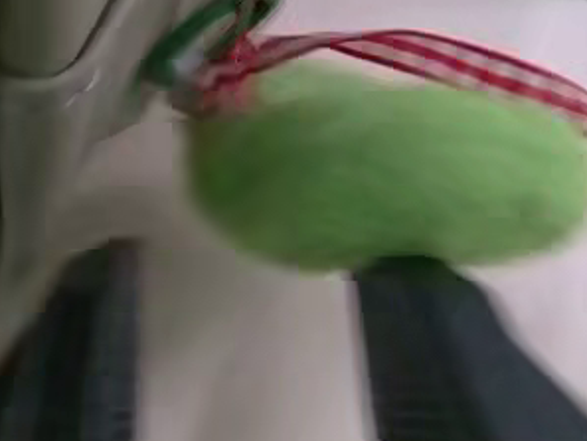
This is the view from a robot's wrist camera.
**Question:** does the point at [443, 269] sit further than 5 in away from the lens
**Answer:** no

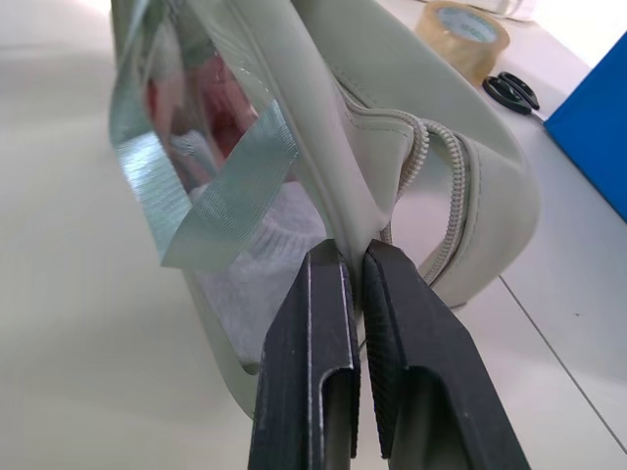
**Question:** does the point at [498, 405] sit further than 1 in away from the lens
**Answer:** yes

